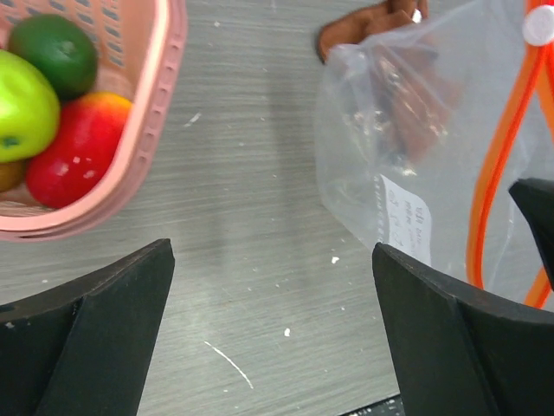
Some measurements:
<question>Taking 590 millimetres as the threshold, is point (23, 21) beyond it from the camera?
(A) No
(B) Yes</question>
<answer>A</answer>
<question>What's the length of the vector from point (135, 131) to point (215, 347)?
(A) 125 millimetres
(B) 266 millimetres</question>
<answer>B</answer>
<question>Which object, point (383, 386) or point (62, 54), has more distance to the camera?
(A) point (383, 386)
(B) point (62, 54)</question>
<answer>A</answer>
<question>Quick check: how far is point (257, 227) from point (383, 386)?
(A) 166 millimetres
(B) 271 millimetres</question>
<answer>B</answer>
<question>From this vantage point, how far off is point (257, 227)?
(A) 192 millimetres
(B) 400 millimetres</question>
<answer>B</answer>
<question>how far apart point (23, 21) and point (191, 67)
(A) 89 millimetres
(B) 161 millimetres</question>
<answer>B</answer>
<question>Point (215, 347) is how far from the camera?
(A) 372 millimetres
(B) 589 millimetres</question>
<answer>A</answer>
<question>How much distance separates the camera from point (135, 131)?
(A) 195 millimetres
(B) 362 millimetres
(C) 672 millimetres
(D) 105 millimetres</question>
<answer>A</answer>
